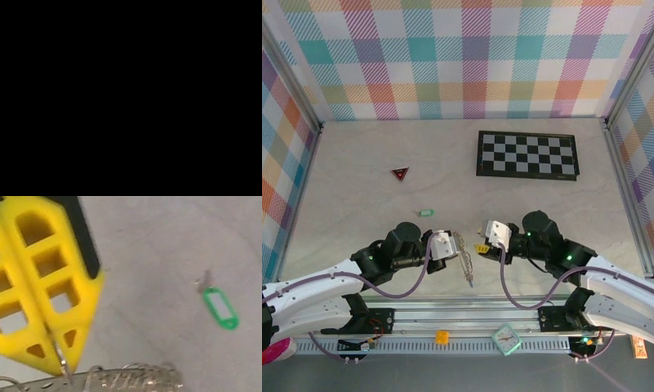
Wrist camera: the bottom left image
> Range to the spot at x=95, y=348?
Measured from the camera, the spot at x=95, y=348 is 0.311 metres away.
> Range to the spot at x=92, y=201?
Measured from the camera, the spot at x=92, y=201 is 0.432 metres away.
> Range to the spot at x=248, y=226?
Measured from the camera, the spot at x=248, y=226 is 0.467 metres away.
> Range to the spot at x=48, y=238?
Measured from the camera, the spot at x=48, y=238 is 0.122 metres away.
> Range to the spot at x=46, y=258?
Measured from the camera, the spot at x=46, y=258 is 0.124 metres away.
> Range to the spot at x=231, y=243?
Measured from the camera, the spot at x=231, y=243 is 0.440 metres away.
